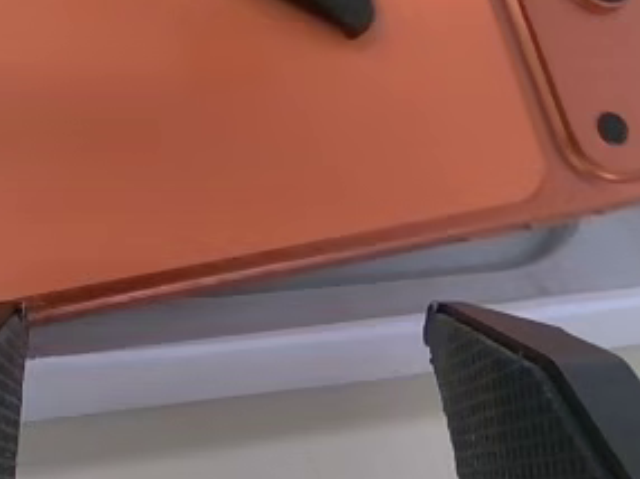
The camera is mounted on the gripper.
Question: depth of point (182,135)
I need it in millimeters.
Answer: 142

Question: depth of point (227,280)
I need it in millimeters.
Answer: 139

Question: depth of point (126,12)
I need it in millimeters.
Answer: 146

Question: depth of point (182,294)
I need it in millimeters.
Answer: 136

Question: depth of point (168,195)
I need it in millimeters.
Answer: 138

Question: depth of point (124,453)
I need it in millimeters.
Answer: 143

